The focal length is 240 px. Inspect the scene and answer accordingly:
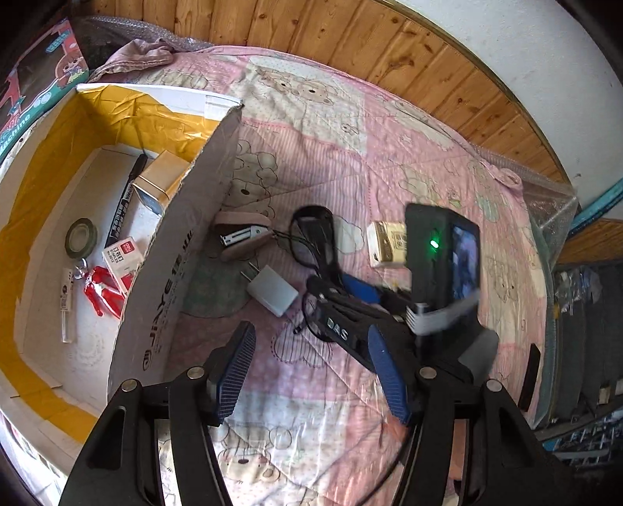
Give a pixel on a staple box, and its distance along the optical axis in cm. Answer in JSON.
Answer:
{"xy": [120, 258], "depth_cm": 17.5}

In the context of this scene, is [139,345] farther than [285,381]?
No

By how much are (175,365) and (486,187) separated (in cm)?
72.2

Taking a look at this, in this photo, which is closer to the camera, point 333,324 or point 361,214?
point 333,324

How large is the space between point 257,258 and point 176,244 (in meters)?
0.112

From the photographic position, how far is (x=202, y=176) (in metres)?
0.142

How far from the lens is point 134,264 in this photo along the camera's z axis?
0.601 ft

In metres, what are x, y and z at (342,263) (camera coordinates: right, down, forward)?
(0.036, 0.000, 0.275)

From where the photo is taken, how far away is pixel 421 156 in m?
0.403

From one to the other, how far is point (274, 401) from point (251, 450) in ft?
0.208

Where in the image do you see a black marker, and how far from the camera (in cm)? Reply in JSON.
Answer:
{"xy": [127, 202], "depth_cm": 20.2}

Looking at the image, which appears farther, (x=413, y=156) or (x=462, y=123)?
(x=462, y=123)

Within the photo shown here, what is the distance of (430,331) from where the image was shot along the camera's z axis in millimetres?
113

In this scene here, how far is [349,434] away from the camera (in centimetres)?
21.6

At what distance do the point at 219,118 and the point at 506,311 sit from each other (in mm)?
572

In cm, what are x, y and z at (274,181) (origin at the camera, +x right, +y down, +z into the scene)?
(-4.5, -10.0, 27.8)

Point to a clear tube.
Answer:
[66,304]

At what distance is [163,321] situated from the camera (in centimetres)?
14.9

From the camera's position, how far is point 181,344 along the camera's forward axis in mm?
196

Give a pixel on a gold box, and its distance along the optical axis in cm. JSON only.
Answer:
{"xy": [161, 182], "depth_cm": 18.6}

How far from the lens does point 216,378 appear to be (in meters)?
0.074
